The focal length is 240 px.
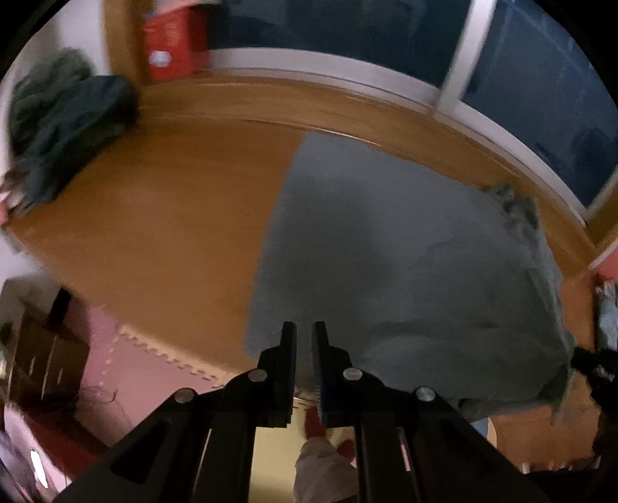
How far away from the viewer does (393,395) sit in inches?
2.59

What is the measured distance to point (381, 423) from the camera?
0.167 ft

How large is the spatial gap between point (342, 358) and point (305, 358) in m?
0.121

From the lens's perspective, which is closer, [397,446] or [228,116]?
[397,446]

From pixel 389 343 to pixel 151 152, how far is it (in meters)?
0.519

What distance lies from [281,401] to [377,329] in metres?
0.169

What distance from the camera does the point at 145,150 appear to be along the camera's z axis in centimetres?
37.5

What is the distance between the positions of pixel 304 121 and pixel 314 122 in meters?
0.021

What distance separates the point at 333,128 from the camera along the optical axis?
432 mm

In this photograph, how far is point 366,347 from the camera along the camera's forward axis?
0.664 feet

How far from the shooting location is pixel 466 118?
15.78 inches

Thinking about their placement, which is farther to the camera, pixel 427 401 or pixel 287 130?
pixel 287 130

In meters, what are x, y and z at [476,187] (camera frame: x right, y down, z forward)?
(0.399, -0.177, 0.421)

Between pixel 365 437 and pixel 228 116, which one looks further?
pixel 228 116

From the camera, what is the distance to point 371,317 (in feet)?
0.729

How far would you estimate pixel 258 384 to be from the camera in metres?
0.069

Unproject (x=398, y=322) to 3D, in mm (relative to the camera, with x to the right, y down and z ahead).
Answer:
(95, 58, 220)

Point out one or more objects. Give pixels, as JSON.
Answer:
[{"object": "desk", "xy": [155, 217]}, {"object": "gray cloth", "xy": [406, 271]}]
